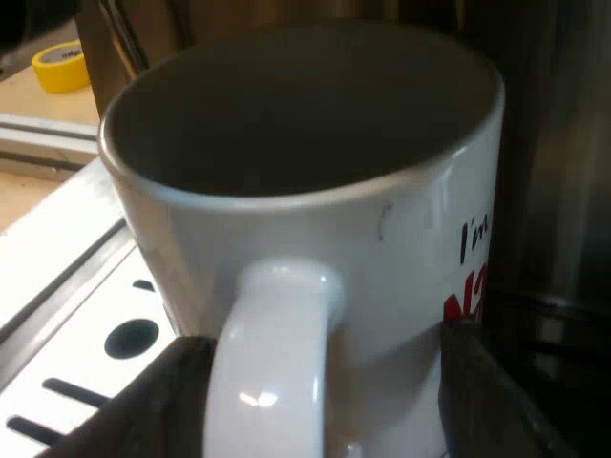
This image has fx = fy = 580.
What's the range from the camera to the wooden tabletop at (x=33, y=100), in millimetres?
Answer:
around 516mm
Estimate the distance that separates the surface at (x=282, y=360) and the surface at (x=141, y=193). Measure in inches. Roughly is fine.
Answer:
around 2in
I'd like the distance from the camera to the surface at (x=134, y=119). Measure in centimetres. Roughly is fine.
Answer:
around 15cm
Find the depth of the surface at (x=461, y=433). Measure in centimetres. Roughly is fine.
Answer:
around 11cm
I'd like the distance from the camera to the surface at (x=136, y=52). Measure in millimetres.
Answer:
around 194mm
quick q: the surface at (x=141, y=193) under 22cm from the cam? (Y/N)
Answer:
Y
